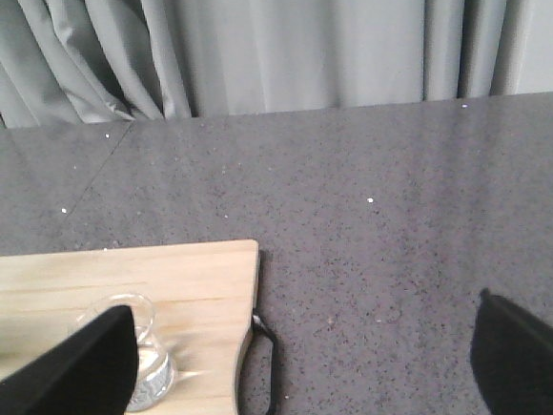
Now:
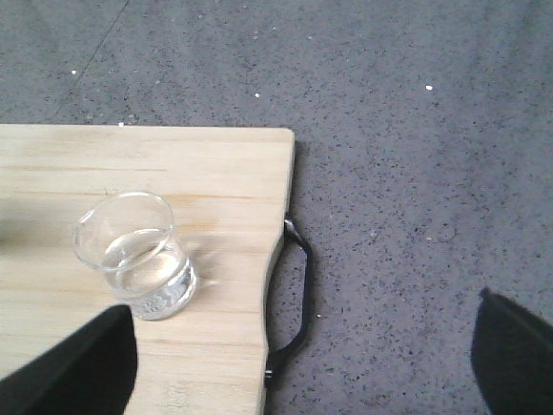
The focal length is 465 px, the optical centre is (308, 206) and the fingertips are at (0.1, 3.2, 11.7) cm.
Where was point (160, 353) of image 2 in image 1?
out of view
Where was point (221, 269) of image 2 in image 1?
[196, 361]
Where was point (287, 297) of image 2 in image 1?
[257, 383]
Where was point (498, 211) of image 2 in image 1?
[434, 293]
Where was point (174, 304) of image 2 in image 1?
[155, 396]
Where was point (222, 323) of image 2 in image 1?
[198, 408]
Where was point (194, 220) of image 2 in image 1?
[171, 322]
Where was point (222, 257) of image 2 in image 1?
[197, 351]
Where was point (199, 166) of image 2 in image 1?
[176, 276]
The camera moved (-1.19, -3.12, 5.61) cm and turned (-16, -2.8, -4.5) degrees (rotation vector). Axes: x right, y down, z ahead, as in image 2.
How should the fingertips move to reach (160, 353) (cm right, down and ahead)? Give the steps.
In image 1: out of view, so can't triangulate
Depth by eye ~ 25.5 cm
Right of the camera = (x - centre x) * depth / focal length = (160 - 308) * 25.5 / 465 = -8.1 cm
Down from the camera = (y - centre y) * depth / focal length = (353 - 206) * 25.5 / 465 = 8.1 cm
From the fingertips = (right, down, depth) - fingertips = (-8.1, 8.1, 25.5) - (0.1, 3.2, 11.7) = (-8.2, 4.9, 13.8) cm
If I closed now, would that point be between the fingertips? no
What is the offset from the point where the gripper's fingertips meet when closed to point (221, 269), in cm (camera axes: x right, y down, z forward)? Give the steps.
In image 1: (196, 361)
Lens distortion: small
Corrected for the turn = (196, 361) rotated by (16, 2.8, 4.5) degrees = (218, 217)
Parallax in y = 217 - 269 = -52 px
Pixels from centre = 217 - 206 = 11 px
Depth = (focal length * move down - pixels from centre * move ahead) / parallax = (465 * (-3.12) - 11 * 5.61) / (-52) = (-1450.8 - 61.71) / (-52) = -1512.51 / (-52) = 29.1 cm
Right of the camera = (x - centre x) * depth / focal length = (221 - 308) * 29.1 / 465 = -5.4 cm
Down from the camera = (y - centre y) * depth / focal length = (269 - 206) * 29.1 / 465 = 3.9 cm
From the fingertips = (right, down, depth) - fingertips = (-5.4, 3.9, 29.1) - (0.1, 3.2, 11.7) = (-5.5, 0.7, 17.4) cm
If I closed now, would that point be between the fingertips? no
